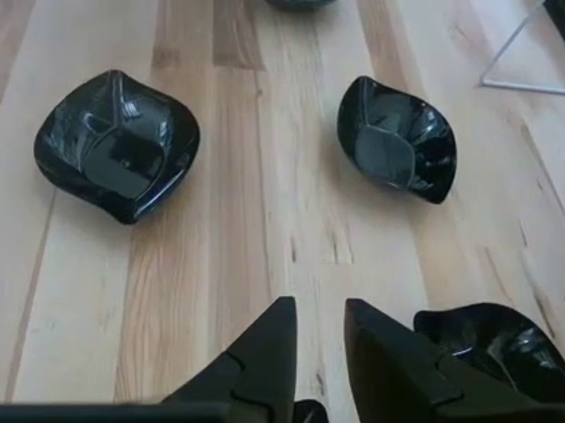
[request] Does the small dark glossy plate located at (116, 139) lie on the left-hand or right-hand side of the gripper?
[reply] left
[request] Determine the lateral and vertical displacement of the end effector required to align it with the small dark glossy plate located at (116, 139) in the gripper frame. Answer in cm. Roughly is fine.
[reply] left: 11; up: 2
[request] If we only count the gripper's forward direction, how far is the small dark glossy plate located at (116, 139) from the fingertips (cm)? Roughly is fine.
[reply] 17
